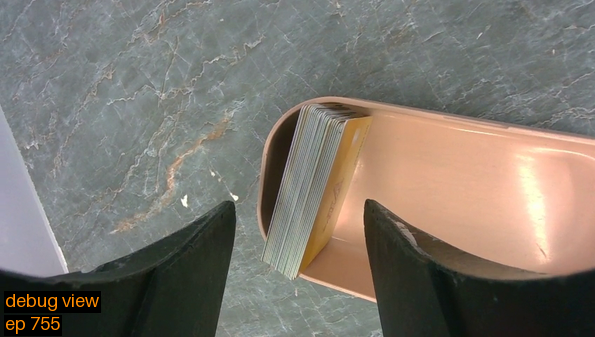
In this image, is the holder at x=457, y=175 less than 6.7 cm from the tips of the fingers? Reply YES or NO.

NO

